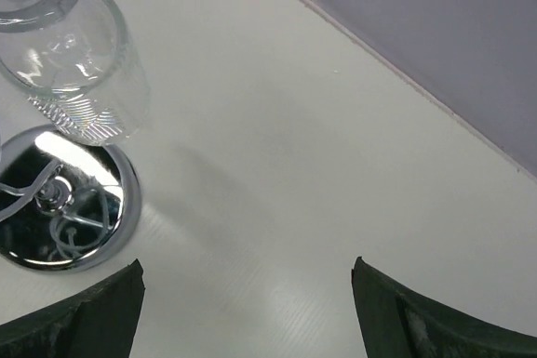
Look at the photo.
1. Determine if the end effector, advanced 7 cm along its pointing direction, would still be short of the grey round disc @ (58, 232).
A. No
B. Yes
B.
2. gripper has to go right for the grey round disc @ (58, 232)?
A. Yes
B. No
B.
